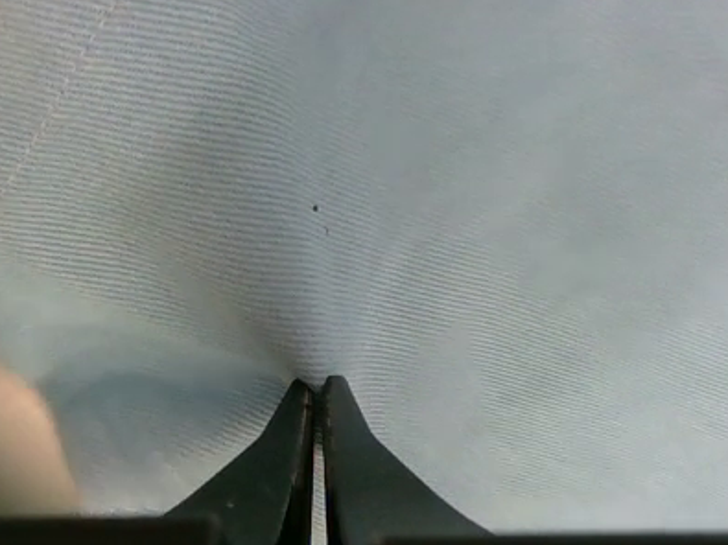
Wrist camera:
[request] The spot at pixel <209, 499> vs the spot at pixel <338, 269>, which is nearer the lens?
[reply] the spot at pixel <209, 499>
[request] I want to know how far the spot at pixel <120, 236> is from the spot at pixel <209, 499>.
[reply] 0.082 m
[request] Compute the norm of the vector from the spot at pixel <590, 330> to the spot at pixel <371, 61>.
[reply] 0.097 m
